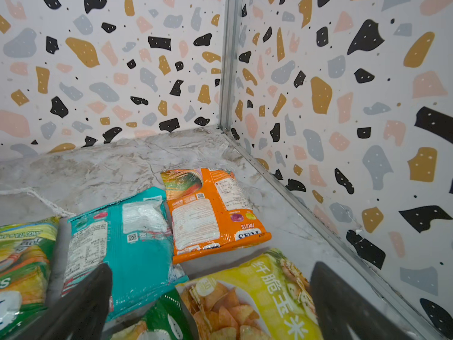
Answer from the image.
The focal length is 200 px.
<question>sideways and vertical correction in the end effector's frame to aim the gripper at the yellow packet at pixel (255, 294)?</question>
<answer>In the gripper frame, pointing the fingers straight at the yellow packet at pixel (255, 294) calls for a shift of 3.8 cm to the right and 9.7 cm down.</answer>
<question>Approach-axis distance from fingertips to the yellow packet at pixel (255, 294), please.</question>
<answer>Looks like 5.0 cm.</answer>
